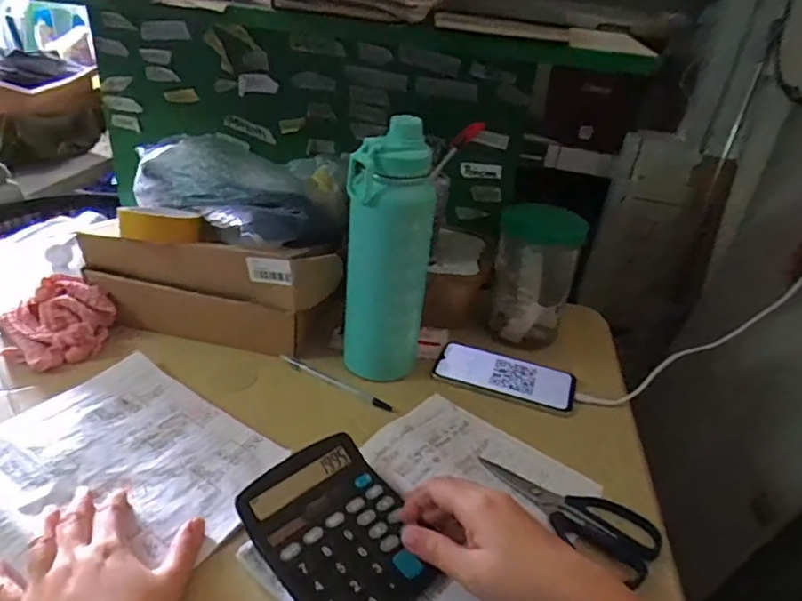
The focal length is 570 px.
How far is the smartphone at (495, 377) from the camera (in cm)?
67.2
